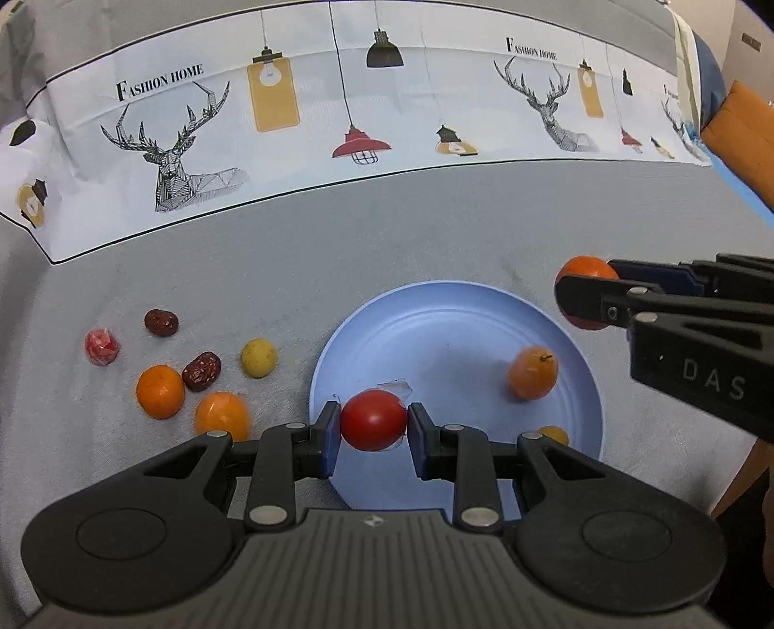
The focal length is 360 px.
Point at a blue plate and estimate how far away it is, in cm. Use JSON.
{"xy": [450, 339], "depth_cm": 27.0}
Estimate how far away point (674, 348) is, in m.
0.073
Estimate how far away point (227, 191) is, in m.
0.387
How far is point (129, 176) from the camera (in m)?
0.374
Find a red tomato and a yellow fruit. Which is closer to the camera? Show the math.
Red tomato: at (375, 420), depth: about 13.9 cm
Yellow fruit: at (259, 354), depth: about 24.3 cm
Compare the depths: 13.9 < 24.3
Answer: red tomato
